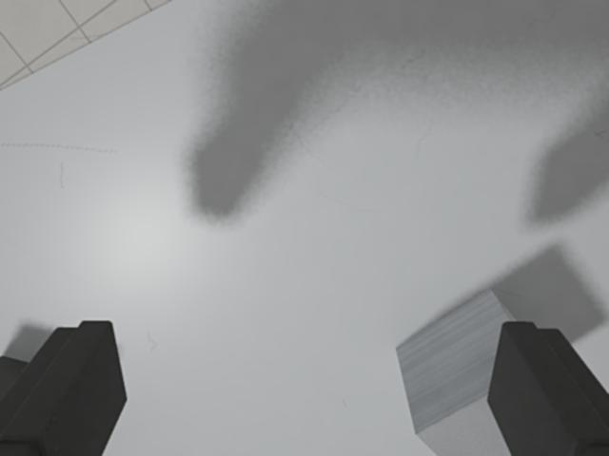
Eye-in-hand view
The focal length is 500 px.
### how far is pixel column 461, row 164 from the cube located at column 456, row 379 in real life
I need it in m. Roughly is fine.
Straight line: 0.07 metres.

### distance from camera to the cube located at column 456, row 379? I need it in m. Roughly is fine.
I'd estimate 0.15 metres.

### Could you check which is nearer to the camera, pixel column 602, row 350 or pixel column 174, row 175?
It looks like pixel column 174, row 175 is nearer.

